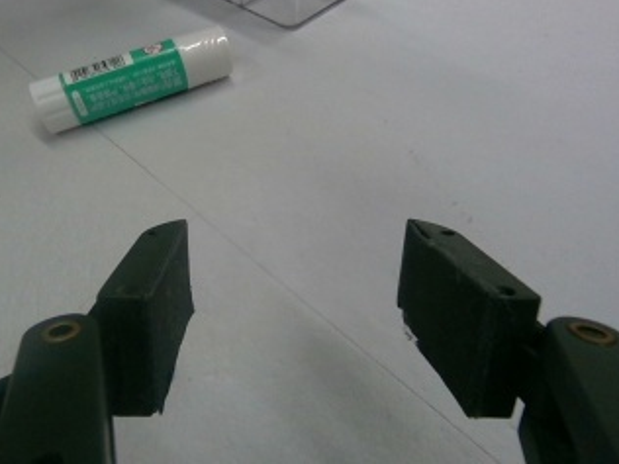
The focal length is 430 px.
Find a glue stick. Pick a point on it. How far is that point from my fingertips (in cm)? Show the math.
Where the fingertips would meet: pixel (291, 261), depth: about 11.2 cm
Glue stick: pixel (89, 92), depth: about 19.8 cm
Ahead = object depth - fingertip depth = 19.8 - 11.2 = 8.6 cm
Right of the fingertips: about -8.7 cm
Down from the fingertips: about -7.2 cm
Distance = sqrt(ahead^2 + right^2 + down^2) = sqrt(8.6^2 + (-8.7)^2 + (-7.2)^2) = 14.2 cm
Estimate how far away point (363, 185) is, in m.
0.181
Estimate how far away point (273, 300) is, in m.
0.153
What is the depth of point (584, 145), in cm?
18.6
